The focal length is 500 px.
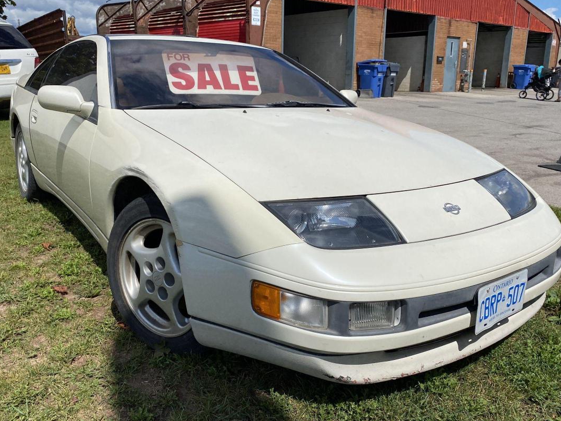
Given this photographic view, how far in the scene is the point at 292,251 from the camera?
62.5 inches

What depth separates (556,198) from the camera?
457cm

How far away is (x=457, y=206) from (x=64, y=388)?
167 cm

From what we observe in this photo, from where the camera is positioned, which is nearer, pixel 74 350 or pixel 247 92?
pixel 74 350

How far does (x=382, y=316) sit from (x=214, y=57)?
6.56 ft

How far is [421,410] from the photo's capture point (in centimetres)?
186

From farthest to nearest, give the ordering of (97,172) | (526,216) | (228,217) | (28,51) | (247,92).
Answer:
1. (28,51)
2. (247,92)
3. (97,172)
4. (526,216)
5. (228,217)

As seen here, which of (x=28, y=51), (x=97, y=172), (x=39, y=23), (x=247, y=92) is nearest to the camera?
(x=97, y=172)

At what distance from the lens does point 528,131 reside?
30.6 feet

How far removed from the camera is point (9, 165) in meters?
5.63

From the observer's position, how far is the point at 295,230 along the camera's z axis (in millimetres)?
1641

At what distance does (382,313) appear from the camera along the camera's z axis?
1.60 metres

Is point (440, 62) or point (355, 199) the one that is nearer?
point (355, 199)

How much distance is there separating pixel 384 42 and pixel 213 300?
20.2m

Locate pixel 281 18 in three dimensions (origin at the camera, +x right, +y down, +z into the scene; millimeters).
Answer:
(23, -5870, 15249)

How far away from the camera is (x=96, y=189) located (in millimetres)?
2473

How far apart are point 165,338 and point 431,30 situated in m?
21.0

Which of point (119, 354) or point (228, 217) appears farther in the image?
point (119, 354)

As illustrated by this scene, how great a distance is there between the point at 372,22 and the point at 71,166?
1708 centimetres

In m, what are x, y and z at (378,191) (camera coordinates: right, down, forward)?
(0.36, -0.07, 1.85)

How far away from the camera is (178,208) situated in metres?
1.85

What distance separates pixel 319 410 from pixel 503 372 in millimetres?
824

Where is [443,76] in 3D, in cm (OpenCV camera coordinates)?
(689, -569, 2109)
